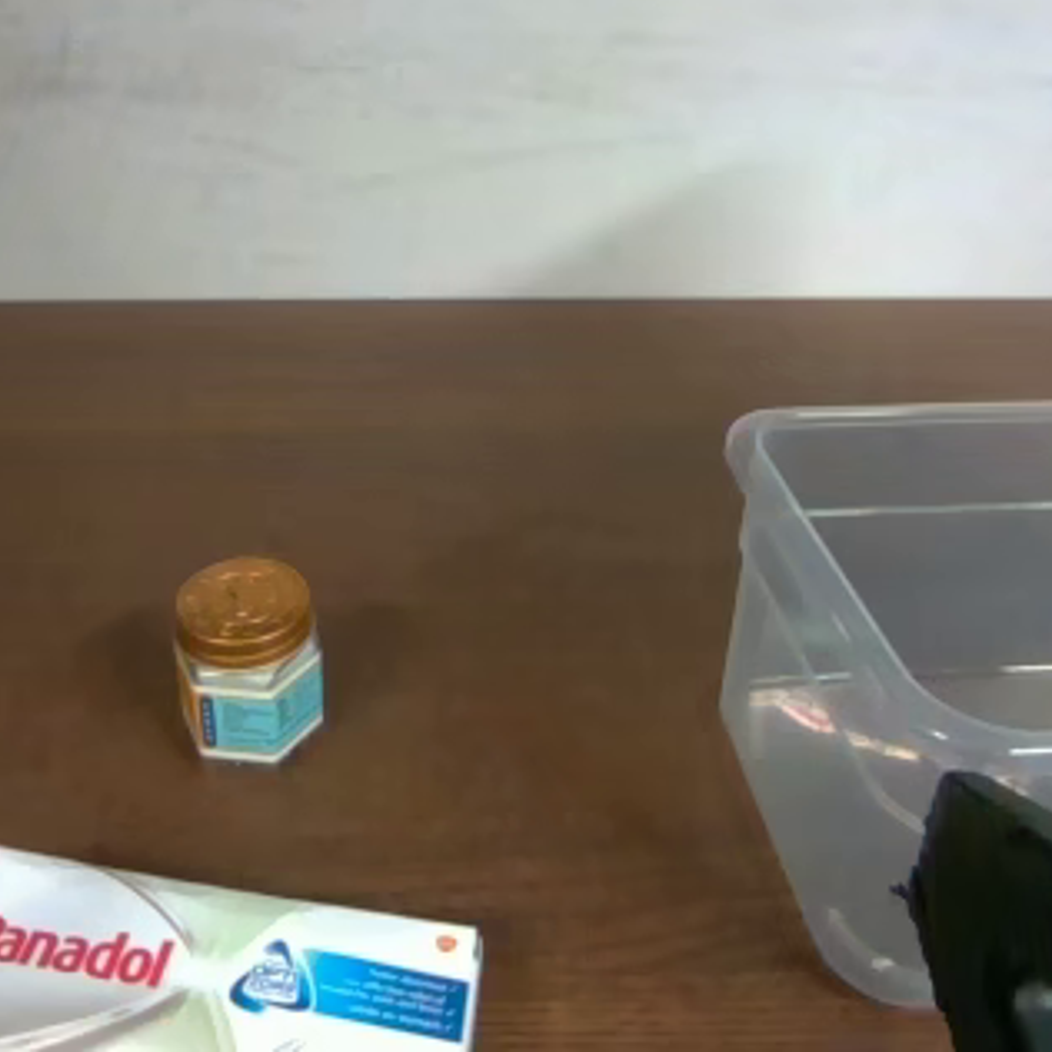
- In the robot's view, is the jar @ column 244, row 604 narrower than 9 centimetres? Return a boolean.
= true
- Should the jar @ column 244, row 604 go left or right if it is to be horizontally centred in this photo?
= right
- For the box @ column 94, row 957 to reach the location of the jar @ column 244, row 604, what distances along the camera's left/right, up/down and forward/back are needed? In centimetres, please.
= right: 2.3 / up: 6.9 / forward: 7.1
